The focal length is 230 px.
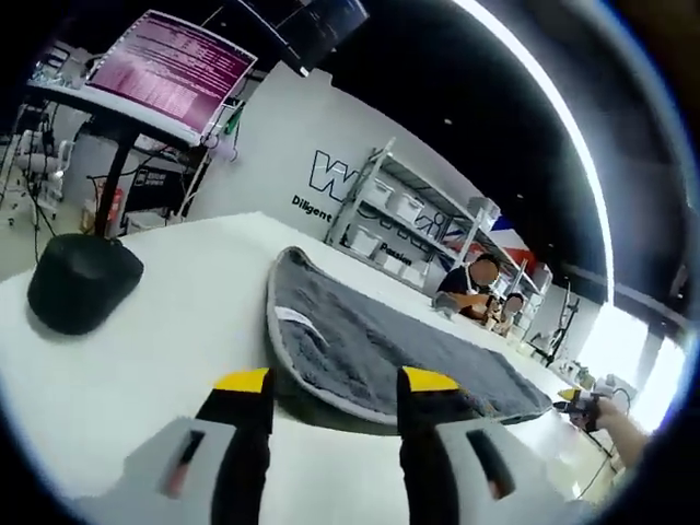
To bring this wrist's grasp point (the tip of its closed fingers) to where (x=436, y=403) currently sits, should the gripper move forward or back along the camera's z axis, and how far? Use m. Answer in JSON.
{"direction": "back", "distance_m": 0.052}

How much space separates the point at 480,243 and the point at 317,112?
3.02 meters

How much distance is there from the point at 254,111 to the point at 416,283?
276.8cm

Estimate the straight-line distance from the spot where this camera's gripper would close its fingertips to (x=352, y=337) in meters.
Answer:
0.10

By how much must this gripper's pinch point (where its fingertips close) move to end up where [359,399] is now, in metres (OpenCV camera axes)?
(0.014, 0.037, 0.006)

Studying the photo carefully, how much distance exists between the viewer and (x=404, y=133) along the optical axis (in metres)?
2.68

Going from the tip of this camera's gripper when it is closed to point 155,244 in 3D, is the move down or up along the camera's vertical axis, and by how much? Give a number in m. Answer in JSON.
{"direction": "up", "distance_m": 0.072}

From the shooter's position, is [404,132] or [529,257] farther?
[529,257]

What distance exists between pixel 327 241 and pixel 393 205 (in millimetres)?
889

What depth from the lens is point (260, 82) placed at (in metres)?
2.40

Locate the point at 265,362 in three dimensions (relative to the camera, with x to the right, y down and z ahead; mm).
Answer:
(-53, 68, 143)

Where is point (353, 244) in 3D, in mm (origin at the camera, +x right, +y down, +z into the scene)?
(128, -215, 2501)

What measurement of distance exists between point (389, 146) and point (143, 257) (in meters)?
2.37

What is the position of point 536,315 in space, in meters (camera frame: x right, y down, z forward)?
(4.201, 1.107, 3.554)

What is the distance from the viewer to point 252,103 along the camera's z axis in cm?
204.8

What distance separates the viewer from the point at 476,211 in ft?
9.07

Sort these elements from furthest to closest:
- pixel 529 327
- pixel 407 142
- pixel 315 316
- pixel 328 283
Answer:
pixel 529 327 → pixel 407 142 → pixel 328 283 → pixel 315 316

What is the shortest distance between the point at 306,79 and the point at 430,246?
280.8cm

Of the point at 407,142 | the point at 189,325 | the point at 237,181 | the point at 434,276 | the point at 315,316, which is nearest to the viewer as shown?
the point at 189,325

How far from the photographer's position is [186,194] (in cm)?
190.5

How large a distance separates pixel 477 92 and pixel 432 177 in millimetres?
1490

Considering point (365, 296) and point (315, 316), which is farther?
point (365, 296)

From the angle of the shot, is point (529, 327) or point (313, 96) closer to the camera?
point (313, 96)

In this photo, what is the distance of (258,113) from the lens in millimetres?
2116

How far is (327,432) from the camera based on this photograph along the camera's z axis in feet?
0.35

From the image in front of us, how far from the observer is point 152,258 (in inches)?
6.61

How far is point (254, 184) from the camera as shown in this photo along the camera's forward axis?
2.41 m
